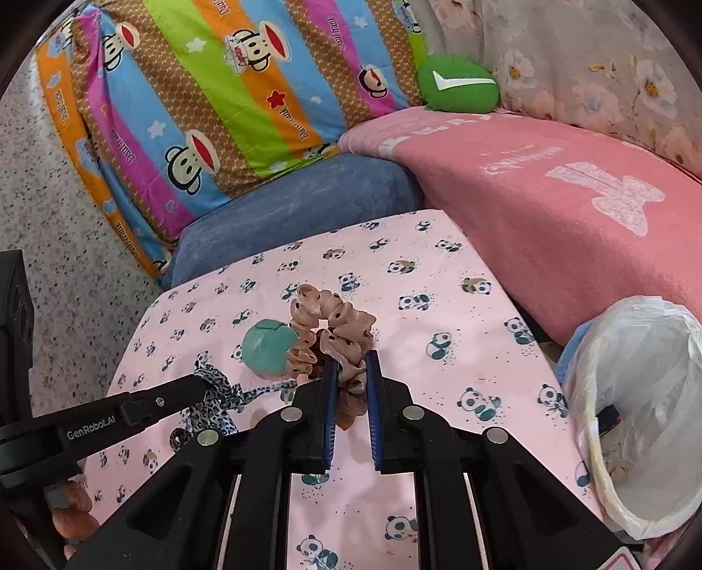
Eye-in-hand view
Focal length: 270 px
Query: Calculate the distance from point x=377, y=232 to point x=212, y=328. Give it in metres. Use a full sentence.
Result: The vector from point x=377, y=232 to point x=212, y=328 has a length of 0.302 m.
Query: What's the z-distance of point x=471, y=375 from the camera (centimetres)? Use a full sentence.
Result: The estimated depth of point x=471, y=375 from the camera is 21.8 cm.
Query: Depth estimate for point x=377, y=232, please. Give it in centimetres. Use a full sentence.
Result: Point x=377, y=232 is at a depth of 43.5 cm.
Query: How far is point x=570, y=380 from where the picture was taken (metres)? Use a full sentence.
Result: From where the picture was taken, point x=570, y=380 is about 0.183 m away.
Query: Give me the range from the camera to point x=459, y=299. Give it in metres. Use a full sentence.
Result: Point x=459, y=299 appears at a camera distance of 0.285 m.
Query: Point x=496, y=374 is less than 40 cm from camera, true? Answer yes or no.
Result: Yes
